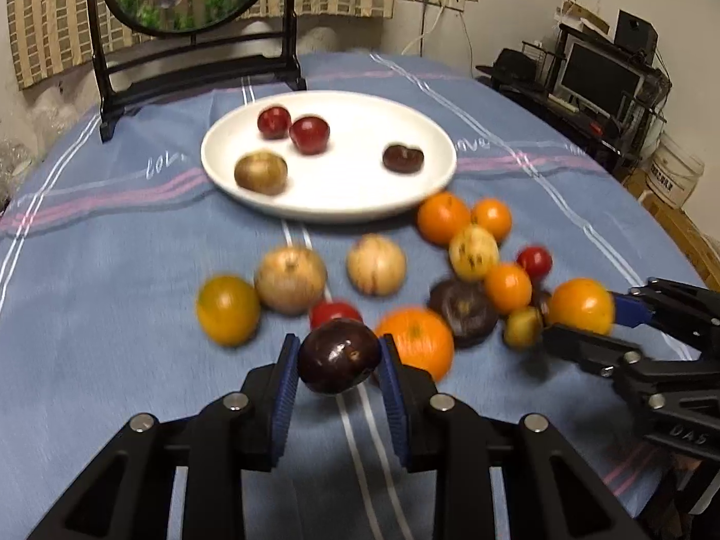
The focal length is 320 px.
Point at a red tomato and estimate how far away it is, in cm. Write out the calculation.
Pixel: (324, 309)
Edge pixels: (310, 315), (356, 309)
Span in the image = sqrt((356 - 310)^2 + (315 - 309)^2) = 46 px
Physical span ≈ 2.5 cm
Depth = focal length * physical span / span in the image = 320 * 2.5 / 46 = 17.4 cm
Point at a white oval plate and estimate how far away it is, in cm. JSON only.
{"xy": [344, 184], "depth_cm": 28.6}
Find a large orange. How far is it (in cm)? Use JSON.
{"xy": [490, 214], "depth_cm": 23.0}
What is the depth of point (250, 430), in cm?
6.9
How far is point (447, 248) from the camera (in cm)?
24.2
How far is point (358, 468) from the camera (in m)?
0.13
